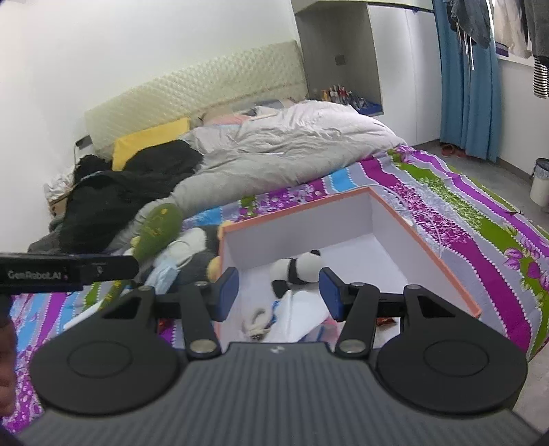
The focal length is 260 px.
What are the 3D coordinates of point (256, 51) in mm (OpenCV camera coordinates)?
(-171, -1231, 1670)

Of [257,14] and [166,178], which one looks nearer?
[166,178]

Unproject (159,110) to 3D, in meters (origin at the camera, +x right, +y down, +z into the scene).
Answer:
(-0.914, -0.778, 1.691)

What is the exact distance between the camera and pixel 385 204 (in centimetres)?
42.6

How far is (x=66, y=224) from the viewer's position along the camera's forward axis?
64.2 centimetres

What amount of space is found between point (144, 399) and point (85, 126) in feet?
7.787

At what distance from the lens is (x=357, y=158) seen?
80.7cm

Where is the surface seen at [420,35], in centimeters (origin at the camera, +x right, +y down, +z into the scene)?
(113.7, -141.9, 143.5)

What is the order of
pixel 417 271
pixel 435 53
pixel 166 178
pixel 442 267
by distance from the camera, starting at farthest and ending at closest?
1. pixel 435 53
2. pixel 166 178
3. pixel 417 271
4. pixel 442 267

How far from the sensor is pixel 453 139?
1.858 m

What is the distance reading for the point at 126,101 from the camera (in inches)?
62.43

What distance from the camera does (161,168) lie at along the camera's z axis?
94.5 cm

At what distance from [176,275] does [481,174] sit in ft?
6.975

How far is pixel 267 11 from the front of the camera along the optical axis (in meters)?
1.556

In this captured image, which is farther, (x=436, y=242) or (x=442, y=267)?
(x=436, y=242)

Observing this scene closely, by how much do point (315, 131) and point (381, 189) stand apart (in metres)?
0.459

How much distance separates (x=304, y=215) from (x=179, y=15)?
1965 millimetres

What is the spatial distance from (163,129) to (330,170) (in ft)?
4.710

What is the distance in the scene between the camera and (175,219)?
0.501m

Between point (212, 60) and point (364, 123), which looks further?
point (212, 60)

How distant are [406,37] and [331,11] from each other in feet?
1.997

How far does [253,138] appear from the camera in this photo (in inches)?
41.84

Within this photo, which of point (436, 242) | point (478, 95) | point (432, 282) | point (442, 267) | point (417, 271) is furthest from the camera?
point (478, 95)
